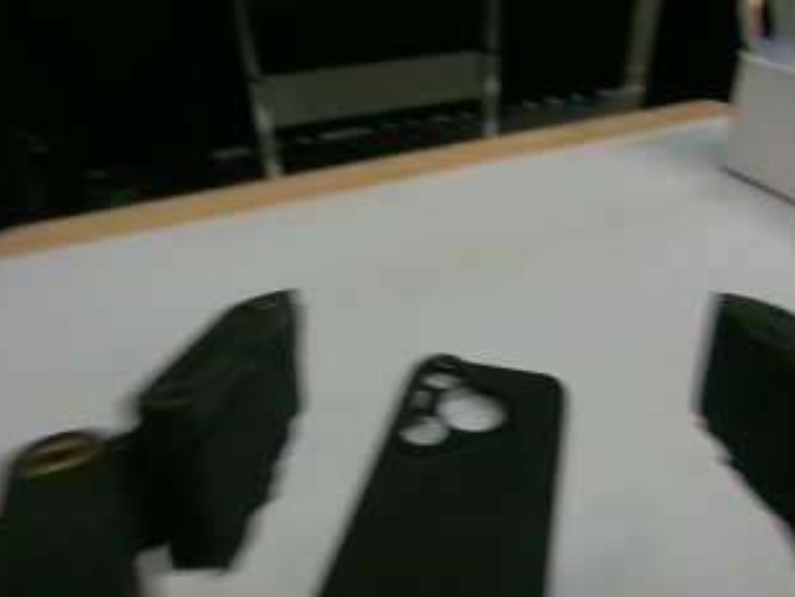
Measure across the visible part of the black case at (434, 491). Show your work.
True span ≈ 7.1 cm
Edges: (370, 485), (551, 504)
Span in the image = √((551 - 370)² + (504 - 485)²) = 182 px
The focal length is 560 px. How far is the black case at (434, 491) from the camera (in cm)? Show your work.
Depth = focal length × true span / span in the image = 560 × 7.1 / 182 = 21.8 cm
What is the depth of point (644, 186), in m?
0.462
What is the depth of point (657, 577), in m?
0.199
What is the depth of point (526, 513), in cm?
21.0
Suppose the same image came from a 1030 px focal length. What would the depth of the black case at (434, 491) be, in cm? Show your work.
Depth = focal length × true span / span in the image = 1030 × 7.1 / 182 = 40.2 cm
